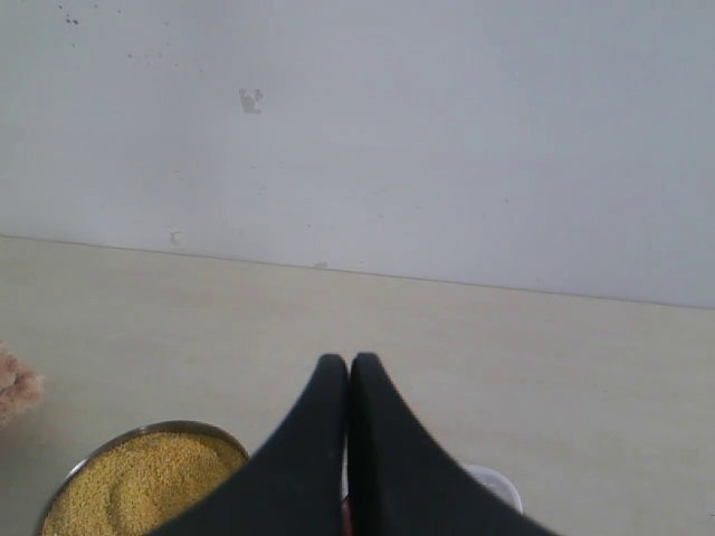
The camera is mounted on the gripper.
- At what distance from the camera does the millet near (140,484) appear (cm)?
- ~41.4 centimeters
- closest to cam between the spot at pixel (543,176) and the spot at pixel (212,510)?
- the spot at pixel (212,510)
- How far apart, point to point, are the millet near (140,484) and the spot at pixel (663,212) (cm)?
- ~57.0 centimeters
- Going by depth from the camera, is the spot at pixel (392,500) the nearer one relative to the spot at pixel (469,323)?
- yep
- How far would I have to move to get from the spot at pixel (200,269) to the spot at pixel (543,176) in a straight line (cm)?
- ~46.7 centimeters
- Find the depth of the spot at pixel (470,233). Use cm.
- ~67.3 centimeters
